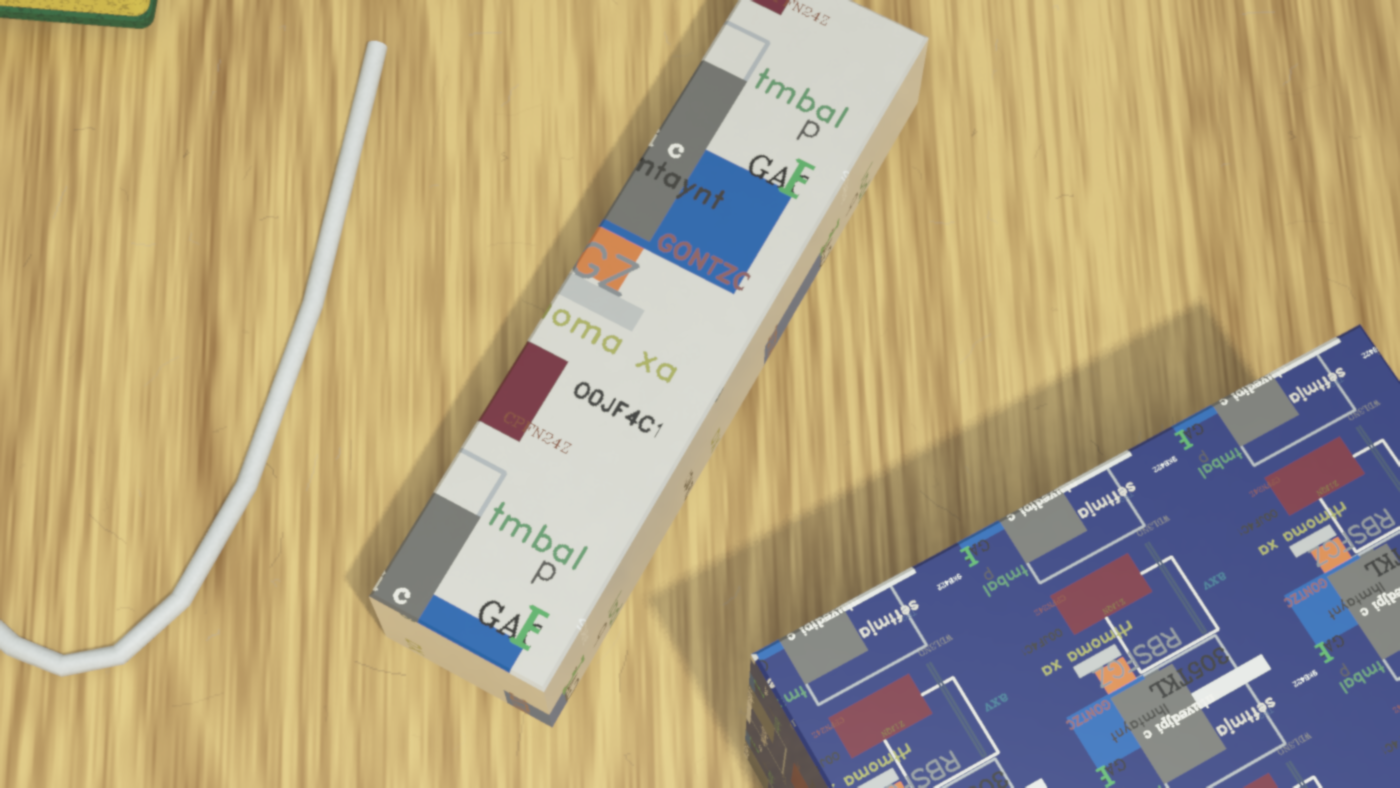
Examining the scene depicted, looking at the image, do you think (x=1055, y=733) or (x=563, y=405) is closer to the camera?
(x=1055, y=733)

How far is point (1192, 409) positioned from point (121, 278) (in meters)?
0.27

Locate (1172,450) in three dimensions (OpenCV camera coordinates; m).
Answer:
(0.097, 0.012, 0.529)

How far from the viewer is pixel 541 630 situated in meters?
0.57

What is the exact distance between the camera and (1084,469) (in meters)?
0.62

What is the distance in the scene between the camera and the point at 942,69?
0.66 metres

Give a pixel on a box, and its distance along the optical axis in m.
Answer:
(649,349), 0.596 m

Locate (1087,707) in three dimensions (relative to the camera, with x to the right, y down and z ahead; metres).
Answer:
(0.076, 0.062, 0.510)

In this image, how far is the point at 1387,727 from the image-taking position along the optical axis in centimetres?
50.9

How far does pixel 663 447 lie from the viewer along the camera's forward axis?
58.8 cm

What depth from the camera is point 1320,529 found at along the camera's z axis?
523 mm

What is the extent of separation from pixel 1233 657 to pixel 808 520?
0.13m

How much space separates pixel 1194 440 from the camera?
1.738 feet

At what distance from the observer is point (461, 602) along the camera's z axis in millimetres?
575

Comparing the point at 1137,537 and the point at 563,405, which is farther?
the point at 563,405

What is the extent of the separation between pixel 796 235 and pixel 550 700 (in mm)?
122

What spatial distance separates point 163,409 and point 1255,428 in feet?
0.86

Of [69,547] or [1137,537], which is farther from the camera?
[69,547]
